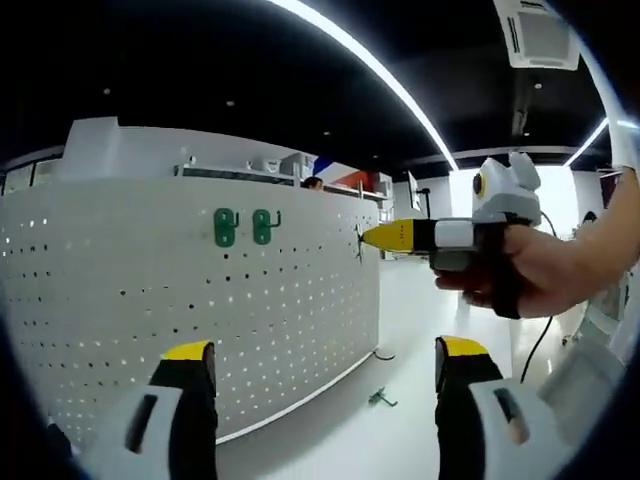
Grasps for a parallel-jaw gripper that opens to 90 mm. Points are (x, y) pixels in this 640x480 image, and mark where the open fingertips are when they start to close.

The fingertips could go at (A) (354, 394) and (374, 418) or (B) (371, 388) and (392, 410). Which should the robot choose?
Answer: B

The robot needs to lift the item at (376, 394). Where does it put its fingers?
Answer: [[362, 401], [391, 390]]

